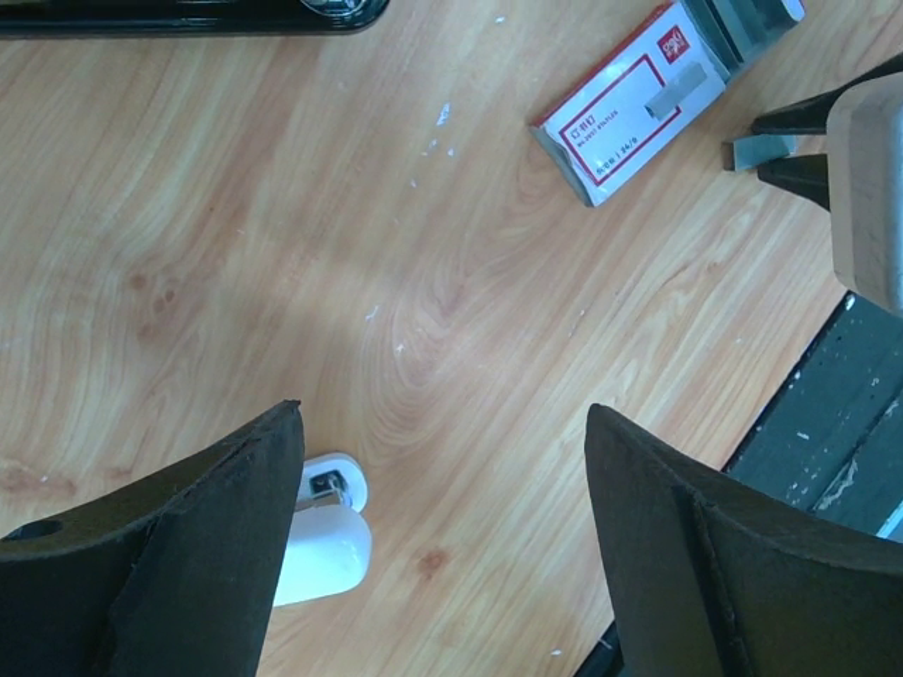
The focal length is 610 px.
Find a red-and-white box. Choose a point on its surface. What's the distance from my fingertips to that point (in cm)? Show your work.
Where the fingertips would meet: pixel (442, 415), depth ≈ 14.9 cm
Red-and-white box: pixel (655, 83), depth ≈ 22.5 cm
Forward = object depth − fingertip depth = 22.5 − 14.9 = 7.6 cm
Right of the fingertips ≈ 7.8 cm
Down from the fingertips ≈ -11.4 cm
Straight-line distance = √(forward² + right² + down²) = √(7.6² + 7.8² + (-11.4)²) = 15.8 cm
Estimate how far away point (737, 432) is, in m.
0.305
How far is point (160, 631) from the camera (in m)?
0.075
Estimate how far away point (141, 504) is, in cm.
8.3
